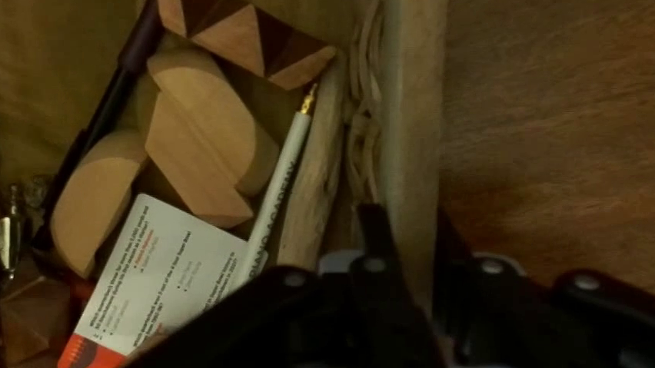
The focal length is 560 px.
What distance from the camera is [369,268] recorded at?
128 mm

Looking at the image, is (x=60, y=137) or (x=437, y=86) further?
(x=60, y=137)

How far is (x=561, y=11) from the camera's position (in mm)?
274

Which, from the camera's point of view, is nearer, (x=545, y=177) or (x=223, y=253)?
(x=223, y=253)

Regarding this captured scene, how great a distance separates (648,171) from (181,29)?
8.49 inches

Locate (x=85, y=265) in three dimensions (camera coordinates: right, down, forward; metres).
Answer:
(-0.094, 0.032, 0.214)

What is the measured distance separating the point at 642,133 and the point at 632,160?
0.01m

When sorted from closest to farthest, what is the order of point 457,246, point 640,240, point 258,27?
point 457,246, point 258,27, point 640,240

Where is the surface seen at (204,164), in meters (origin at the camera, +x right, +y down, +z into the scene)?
(-0.046, -0.007, 0.207)

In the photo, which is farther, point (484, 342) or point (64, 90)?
point (64, 90)

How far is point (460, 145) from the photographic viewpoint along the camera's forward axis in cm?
28.1

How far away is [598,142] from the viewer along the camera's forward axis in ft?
0.89

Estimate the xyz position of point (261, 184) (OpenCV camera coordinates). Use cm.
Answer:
(-2.5, 0.0, 21.2)

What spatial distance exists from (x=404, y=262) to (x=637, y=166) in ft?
0.56

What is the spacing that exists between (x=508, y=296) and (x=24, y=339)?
0.613 ft

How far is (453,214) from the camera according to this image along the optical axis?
282mm

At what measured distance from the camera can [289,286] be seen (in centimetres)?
11.7

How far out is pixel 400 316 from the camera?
0.335 ft

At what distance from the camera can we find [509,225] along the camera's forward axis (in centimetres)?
27.7

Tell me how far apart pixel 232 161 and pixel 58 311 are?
9.2cm

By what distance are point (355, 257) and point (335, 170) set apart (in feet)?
0.24

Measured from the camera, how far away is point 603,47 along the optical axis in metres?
0.27

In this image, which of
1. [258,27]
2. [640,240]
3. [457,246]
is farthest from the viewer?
[640,240]
